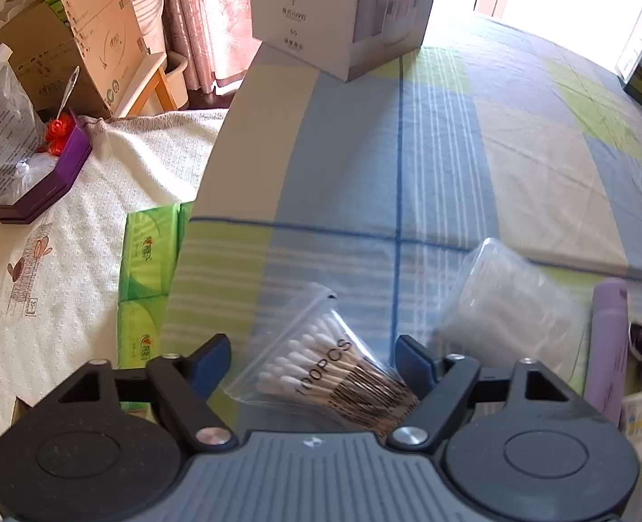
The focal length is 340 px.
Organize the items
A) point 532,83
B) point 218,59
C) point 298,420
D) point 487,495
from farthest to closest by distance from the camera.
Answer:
point 218,59, point 532,83, point 298,420, point 487,495

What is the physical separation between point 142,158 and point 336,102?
497 mm

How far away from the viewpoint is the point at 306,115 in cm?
24.5

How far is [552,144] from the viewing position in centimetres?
25.5

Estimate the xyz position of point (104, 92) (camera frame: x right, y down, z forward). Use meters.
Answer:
(-0.577, -0.454, 0.678)

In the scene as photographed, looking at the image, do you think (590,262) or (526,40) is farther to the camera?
(526,40)

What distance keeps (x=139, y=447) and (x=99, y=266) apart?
1.799ft

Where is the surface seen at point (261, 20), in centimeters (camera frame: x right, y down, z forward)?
(-5.7, -23.9, 26.7)

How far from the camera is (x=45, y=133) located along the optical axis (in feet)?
1.859

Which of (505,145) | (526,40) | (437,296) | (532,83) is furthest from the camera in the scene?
(526,40)

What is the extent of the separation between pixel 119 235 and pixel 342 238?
1.566 feet

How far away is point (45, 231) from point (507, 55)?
0.854m

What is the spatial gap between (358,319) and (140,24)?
4.067 ft

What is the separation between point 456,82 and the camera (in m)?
0.282

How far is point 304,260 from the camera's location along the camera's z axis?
192 millimetres

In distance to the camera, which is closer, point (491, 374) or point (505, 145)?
point (491, 374)

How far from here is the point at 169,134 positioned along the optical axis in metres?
0.615

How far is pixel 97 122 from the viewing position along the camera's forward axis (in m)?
0.634

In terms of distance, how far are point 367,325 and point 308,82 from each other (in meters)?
0.214

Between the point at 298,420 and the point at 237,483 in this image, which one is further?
the point at 298,420

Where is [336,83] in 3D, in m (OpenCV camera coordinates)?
(0.014, -0.156, 0.266)

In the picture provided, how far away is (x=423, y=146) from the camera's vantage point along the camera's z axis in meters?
0.236

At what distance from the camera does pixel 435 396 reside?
7.7cm
